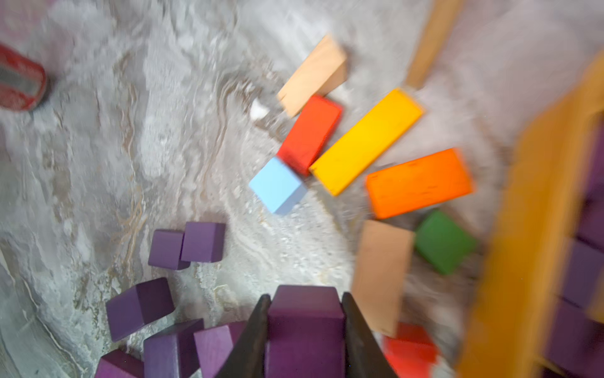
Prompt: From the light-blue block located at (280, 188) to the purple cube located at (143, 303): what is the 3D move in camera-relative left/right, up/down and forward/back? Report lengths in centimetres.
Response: 10.7 cm left, then 8.4 cm down, then 0.9 cm forward

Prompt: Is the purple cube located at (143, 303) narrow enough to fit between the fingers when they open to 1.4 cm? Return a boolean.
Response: false

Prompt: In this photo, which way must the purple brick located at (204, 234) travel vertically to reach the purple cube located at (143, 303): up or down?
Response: down

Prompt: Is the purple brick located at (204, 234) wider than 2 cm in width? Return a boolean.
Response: true

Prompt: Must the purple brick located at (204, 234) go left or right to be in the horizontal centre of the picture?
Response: right

